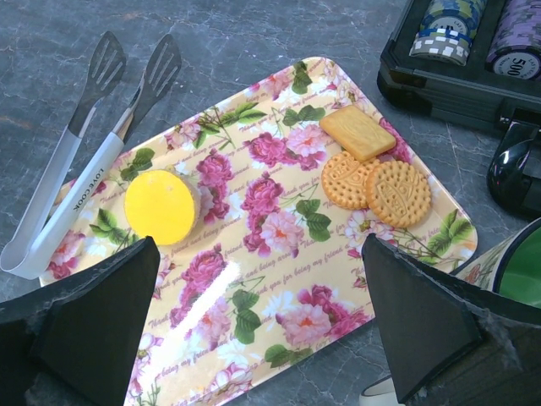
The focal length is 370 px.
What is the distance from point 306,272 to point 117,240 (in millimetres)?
154

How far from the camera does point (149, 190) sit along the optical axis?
257 mm

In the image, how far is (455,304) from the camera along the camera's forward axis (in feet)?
0.27

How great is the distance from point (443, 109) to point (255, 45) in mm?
190

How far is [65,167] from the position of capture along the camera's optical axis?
12.12 inches

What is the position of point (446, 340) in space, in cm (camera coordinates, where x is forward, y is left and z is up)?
(8.3, -4.0, -3.1)

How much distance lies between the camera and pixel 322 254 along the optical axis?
0.27 m

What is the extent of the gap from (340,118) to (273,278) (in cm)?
13.7

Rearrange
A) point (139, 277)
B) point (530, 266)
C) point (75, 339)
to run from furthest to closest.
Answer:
point (530, 266)
point (139, 277)
point (75, 339)

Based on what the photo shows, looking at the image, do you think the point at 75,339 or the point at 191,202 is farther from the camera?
the point at 191,202

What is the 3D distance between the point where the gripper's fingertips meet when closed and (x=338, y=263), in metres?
0.13

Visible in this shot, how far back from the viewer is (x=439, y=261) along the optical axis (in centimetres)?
25.3

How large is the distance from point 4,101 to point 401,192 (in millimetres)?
413

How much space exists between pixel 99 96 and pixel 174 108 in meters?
0.08

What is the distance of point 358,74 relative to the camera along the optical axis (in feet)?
1.09

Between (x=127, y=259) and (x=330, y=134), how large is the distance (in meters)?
0.21

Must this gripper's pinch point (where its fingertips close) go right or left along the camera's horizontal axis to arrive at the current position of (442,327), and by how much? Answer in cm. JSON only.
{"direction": "right", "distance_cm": 4.4}

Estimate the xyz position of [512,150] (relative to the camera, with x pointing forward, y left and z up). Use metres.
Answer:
(0.244, -0.161, 0.035)

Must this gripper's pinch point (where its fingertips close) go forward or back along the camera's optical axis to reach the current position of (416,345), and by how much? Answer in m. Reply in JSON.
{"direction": "back", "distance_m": 0.050}

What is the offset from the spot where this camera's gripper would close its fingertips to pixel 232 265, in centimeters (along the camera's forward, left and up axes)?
(12.1, 2.4, -2.9)

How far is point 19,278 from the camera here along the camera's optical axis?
0.975 feet

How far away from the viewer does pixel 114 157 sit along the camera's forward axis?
312mm

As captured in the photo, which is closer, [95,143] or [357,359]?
[357,359]

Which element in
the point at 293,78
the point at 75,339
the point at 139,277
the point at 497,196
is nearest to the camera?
the point at 75,339

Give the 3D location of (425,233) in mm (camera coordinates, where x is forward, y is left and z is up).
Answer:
(262, -111, -21)

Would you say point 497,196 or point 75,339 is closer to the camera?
point 75,339

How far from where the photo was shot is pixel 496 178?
0.25m
